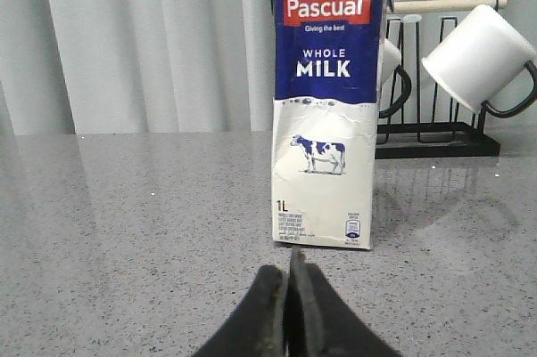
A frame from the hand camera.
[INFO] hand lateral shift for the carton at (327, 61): right 3.0 centimetres
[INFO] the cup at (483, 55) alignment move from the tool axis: right 21.2 centimetres; up 4.7 centimetres
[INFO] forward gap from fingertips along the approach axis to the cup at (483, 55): 38.7 centimetres
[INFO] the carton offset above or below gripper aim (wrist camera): up 5.3 centimetres
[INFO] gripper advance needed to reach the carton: 19.8 centimetres
